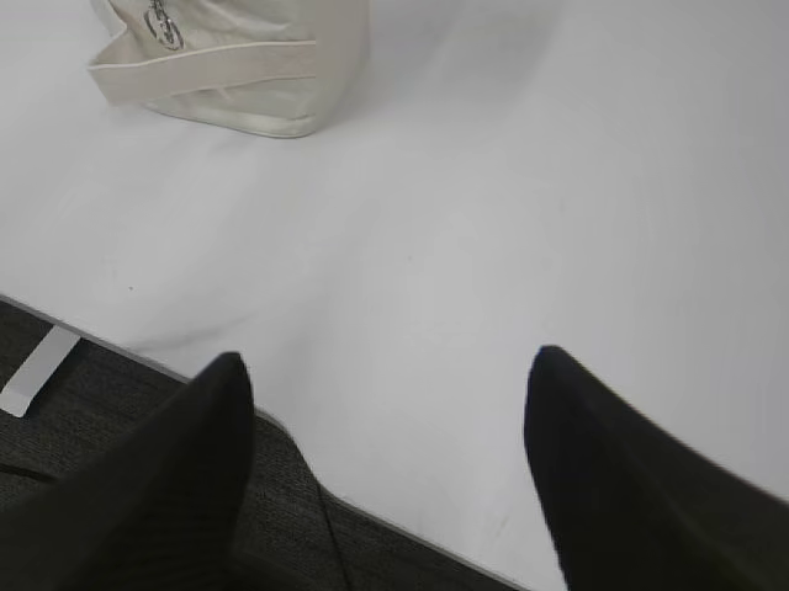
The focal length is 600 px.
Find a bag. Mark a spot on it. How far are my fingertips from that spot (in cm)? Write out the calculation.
Where the fingertips would meet: pixel (391, 399), depth ≈ 12.1 cm
Bag: pixel (255, 67), depth ≈ 37.3 cm
Forward = object depth - fingertip depth = 37.3 - 12.1 = 25.2 cm
Right of the fingertips ≈ -8.6 cm
Down from the fingertips ≈ -15.2 cm
Total distance = √(forward² + right² + down²) = √(25.2² + (-8.6)² + (-15.2)²) = 30.7 cm
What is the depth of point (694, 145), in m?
0.408
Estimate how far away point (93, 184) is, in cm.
41.1
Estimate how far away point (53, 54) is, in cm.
48.0
